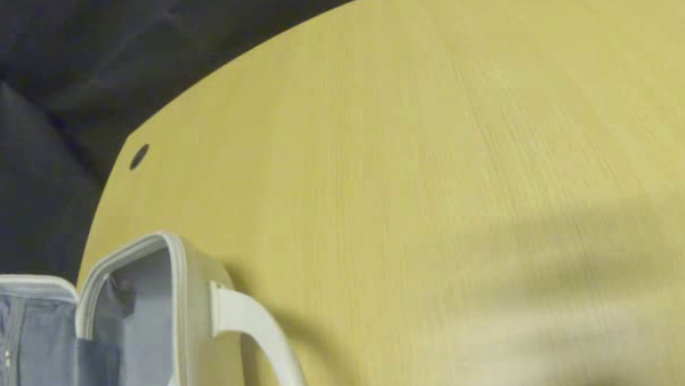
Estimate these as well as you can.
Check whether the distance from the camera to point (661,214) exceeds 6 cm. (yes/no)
yes

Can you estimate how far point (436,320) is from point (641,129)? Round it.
19 cm or so.

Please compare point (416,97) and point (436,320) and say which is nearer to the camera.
Closer: point (436,320)

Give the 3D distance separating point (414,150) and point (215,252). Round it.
They're about 20 cm apart.

